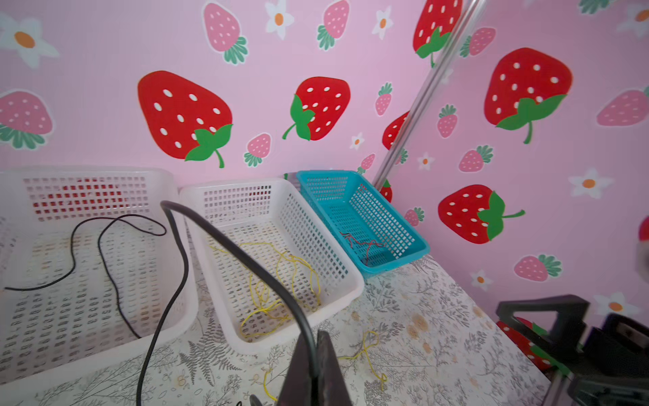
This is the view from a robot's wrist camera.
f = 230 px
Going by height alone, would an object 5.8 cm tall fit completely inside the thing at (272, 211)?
Yes
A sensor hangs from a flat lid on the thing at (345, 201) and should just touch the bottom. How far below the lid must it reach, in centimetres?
About 10.4 cm
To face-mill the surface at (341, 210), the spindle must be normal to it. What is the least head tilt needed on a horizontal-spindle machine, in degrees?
About 87 deg
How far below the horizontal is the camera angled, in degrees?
About 33 deg
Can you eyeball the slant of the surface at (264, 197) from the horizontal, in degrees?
About 75 deg
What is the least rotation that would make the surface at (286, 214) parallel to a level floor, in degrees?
About 76 deg
